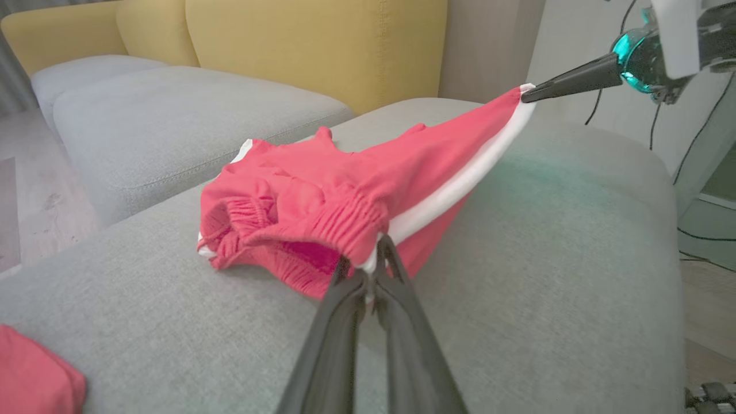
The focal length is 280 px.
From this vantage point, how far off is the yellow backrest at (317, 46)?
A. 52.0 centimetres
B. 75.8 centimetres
B
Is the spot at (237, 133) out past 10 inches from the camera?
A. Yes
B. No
A
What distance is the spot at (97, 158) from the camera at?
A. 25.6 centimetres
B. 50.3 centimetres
B
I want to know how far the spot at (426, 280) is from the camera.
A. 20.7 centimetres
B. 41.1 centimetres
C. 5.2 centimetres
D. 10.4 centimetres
A
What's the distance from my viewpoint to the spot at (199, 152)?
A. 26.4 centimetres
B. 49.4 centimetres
B
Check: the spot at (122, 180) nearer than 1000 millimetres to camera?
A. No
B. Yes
B
